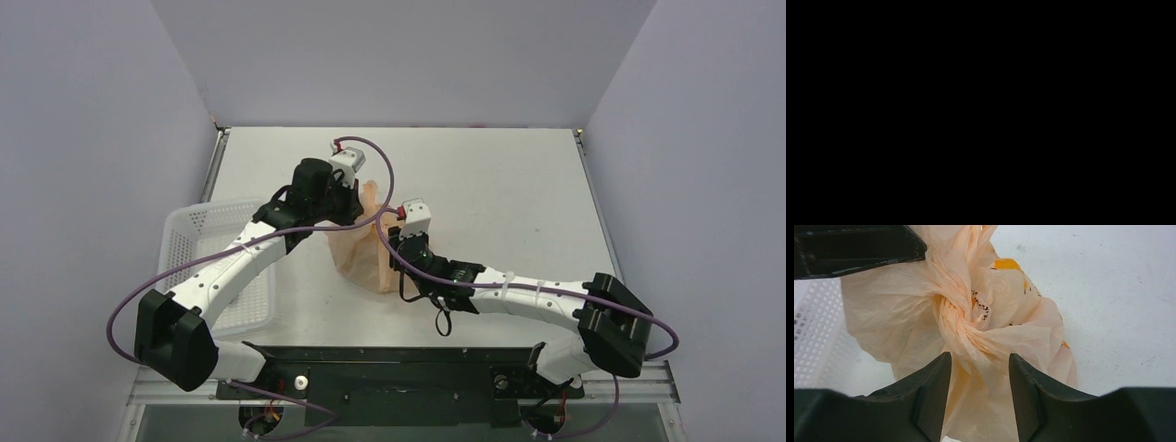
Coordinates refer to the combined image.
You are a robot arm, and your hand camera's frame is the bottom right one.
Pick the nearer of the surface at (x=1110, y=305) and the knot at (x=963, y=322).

the knot at (x=963, y=322)

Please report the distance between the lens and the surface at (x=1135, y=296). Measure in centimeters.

around 30.8 cm

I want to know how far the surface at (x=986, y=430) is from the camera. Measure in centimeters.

around 15.9 cm

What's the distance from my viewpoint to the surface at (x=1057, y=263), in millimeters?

around 348 mm

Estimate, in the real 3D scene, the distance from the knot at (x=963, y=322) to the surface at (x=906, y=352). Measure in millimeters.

around 74 mm

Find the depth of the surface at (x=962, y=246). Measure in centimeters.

around 16.4 cm

